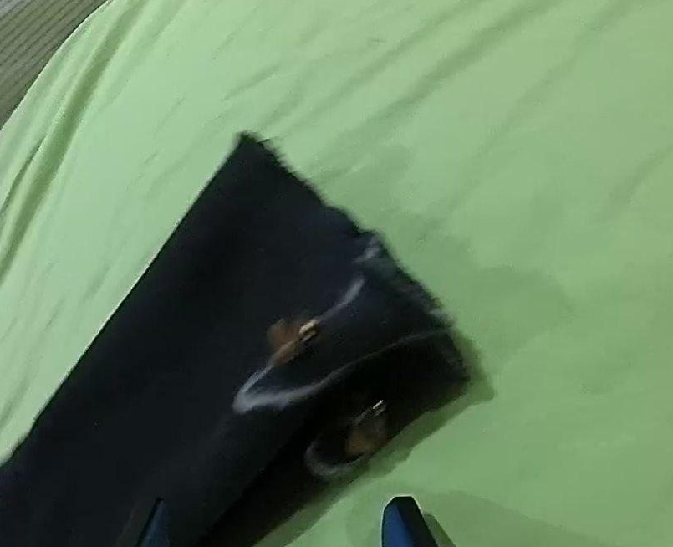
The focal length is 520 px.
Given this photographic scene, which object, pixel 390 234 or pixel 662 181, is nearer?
pixel 662 181

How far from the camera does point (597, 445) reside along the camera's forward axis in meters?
0.134

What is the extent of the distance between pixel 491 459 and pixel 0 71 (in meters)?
0.562

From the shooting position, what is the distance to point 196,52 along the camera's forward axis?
1.177ft

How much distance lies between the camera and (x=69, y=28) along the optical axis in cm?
45.4

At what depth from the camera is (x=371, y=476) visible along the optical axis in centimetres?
16.3

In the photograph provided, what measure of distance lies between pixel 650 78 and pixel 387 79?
0.134 m

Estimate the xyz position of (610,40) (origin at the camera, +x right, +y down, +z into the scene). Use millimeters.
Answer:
(129, -115, 200)

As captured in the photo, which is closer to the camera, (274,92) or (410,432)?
(410,432)

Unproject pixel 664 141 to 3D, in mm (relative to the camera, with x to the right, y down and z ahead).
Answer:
(127, -57, 167)

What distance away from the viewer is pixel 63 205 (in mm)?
369

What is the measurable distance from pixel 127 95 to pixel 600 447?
0.399m

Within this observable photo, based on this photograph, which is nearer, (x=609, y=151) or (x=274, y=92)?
(x=609, y=151)

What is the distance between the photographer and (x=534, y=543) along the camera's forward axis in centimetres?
12.8

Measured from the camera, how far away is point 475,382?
0.534ft

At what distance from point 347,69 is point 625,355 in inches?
8.40

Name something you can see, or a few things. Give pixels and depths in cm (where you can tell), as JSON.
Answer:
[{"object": "pants", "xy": [213, 359]}, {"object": "bed", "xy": [615, 117], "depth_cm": 18.2}]

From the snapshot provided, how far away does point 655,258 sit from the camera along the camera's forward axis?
0.151m
